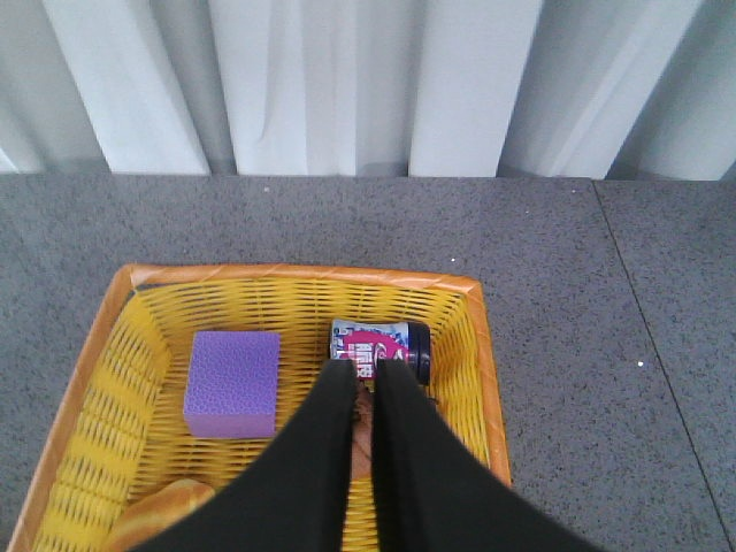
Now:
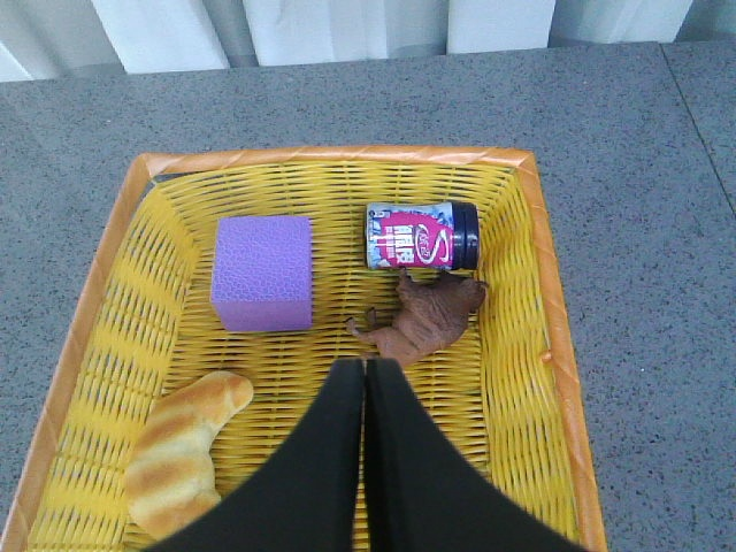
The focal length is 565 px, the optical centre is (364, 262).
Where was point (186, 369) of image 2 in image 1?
[153, 474]
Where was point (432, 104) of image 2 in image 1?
[394, 221]
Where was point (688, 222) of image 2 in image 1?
[613, 346]
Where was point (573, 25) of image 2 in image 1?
[520, 157]
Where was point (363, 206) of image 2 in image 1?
[329, 319]
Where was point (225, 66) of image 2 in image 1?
[206, 172]
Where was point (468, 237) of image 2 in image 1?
[422, 356]
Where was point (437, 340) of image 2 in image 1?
hidden
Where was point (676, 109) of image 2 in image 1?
[605, 241]
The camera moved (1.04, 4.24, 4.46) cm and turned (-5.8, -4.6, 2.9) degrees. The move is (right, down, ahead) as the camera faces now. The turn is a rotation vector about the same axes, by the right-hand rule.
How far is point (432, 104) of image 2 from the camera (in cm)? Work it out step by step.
In image 1: (394, 221)
Lens distortion: small
Corrected for the turn = (394, 221) rotated by (5.8, 4.6, -2.9) degrees = (437, 160)
Shift in y = 160 - 104 = 56 px
Pixels from centre = 160 - 262 = -102 px
Depth = (focal length * move down - pixels from centre * move ahead) / shift = (565 * 4.24 - (-102) * 4.46) / 56 = (2395.6 - (-454.92)) / 56 = 2850.52 / 56 = 50.9 cm
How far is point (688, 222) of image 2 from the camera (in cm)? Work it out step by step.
In image 1: (613, 346)
Lens distortion: small
Corrected for the turn = (613, 346) rotated by (5.8, 4.6, -2.9) degrees = (669, 276)
Shift in y = 276 - 222 = 54 px
Pixels from centre = 276 - 262 = 14 px
Depth = (focal length * move down - pixels from centre * move ahead) / shift = (565 * 4.24 - 14 * 4.46) / 54 = (2395.6 - 62.44) / 54 = 2333.16 / 54 = 43.2 cm
